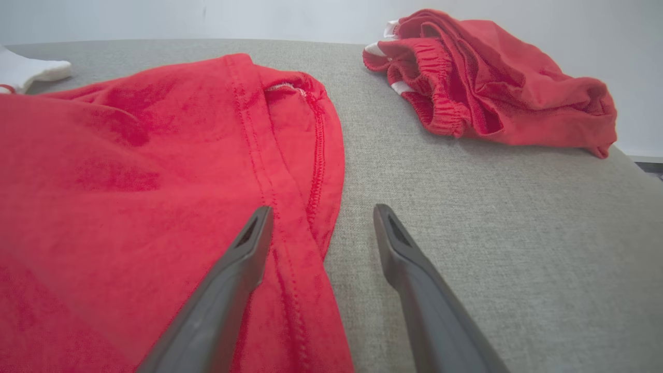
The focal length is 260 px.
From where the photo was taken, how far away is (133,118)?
0.486 ft

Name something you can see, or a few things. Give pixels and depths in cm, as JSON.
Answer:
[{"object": "red garment", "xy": [156, 182], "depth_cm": 13.1}]

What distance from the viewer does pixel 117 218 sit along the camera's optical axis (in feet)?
0.360

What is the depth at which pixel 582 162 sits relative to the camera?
0.579 feet

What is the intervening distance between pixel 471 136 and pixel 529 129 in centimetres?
3.5

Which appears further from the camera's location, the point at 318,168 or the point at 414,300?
the point at 318,168

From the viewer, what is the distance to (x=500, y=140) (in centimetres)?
15.1

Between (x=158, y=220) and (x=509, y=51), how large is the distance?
0.922ft

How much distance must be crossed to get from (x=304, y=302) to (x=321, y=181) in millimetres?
67

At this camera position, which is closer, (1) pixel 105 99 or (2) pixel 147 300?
(2) pixel 147 300

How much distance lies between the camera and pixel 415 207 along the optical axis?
133 millimetres

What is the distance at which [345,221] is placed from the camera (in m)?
0.126

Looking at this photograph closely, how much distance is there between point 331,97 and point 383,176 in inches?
3.61

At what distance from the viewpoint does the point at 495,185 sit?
0.149 m

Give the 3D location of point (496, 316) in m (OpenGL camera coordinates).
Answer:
(0.069, -0.045, -0.103)

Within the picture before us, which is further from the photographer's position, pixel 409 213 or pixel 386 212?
pixel 409 213

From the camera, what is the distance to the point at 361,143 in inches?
6.40

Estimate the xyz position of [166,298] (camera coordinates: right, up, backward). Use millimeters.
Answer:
(-62, -34, -94)
